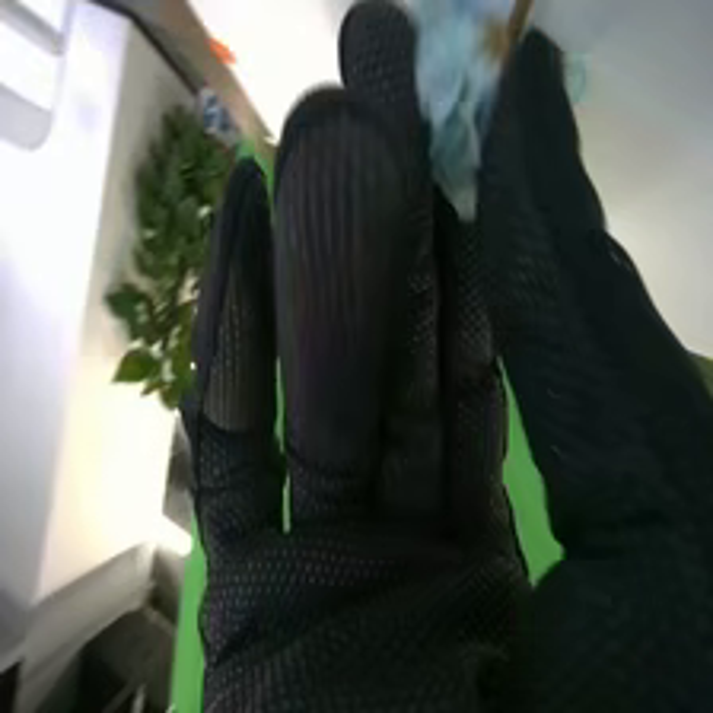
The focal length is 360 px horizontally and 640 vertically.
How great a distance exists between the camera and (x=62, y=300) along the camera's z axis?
2.419 m

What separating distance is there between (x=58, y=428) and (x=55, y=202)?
86.4cm

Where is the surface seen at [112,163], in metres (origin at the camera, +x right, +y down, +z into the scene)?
(-1.707, -0.739, 2.462)

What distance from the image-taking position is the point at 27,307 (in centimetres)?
242.4

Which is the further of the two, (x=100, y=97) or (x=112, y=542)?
(x=112, y=542)

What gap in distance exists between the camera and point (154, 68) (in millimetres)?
2621

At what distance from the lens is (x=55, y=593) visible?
2.552 m

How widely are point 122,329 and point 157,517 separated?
48.95 inches

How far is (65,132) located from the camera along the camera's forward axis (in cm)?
242.3

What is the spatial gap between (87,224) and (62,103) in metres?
0.495

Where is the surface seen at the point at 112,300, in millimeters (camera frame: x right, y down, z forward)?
(-1791, -218, 2587)

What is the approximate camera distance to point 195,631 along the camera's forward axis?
129.2cm

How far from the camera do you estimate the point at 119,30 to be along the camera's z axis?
2.410m

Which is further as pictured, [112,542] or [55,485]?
[112,542]

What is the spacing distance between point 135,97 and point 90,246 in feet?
2.184

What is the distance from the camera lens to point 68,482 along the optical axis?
8.252 feet
